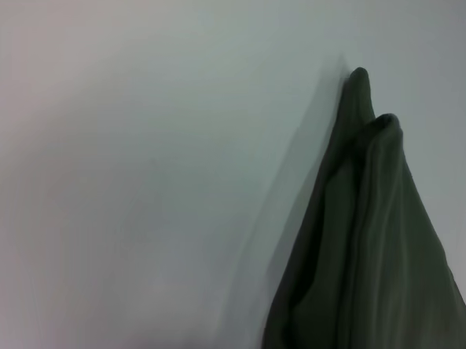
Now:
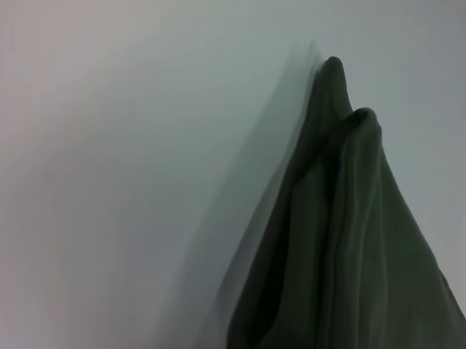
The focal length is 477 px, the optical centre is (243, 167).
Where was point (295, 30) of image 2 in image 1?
[329, 43]
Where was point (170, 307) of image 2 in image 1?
[237, 273]
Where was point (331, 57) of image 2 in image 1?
[358, 68]
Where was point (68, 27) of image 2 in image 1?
[169, 44]
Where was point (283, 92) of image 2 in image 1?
[320, 98]
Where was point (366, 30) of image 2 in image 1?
[387, 42]
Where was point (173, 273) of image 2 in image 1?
[239, 246]
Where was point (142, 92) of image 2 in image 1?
[218, 97]
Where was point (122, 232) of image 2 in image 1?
[204, 210]
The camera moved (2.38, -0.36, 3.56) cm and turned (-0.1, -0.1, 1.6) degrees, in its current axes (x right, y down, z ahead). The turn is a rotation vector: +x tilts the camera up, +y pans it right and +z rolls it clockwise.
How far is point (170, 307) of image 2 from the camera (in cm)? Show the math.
Match in image 1: (237, 273)
Lens distortion: small
Without the rotation = (237, 273) rotated by (0.1, 0.1, -1.6) degrees = (241, 272)
Shift in x = 241 - 170 = 71 px
Pixels from centre = 241 - 243 = -2 px
Depth = (focal length × move right - pixels from centre × move ahead) / shift = (477 × 2.38 - (-2) × 3.56) / 71 = (1135.26 - (-7.12)) / 71 = 1142.38 / 71 = 16.1 cm
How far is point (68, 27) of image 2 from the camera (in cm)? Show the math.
Match in image 1: (169, 44)
Lens distortion: small
Without the rotation = (169, 44) rotated by (0.1, 0.1, -1.6) degrees = (166, 45)
Shift in x = 166 - 68 = 98 px
Pixels from centre = 166 - 243 = -77 px
Depth = (focal length × move right - pixels from centre × move ahead) / shift = (477 × 2.38 - (-77) × 3.56) / 98 = (1135.26 - (-274.12)) / 98 = 1409.38 / 98 = 14.4 cm
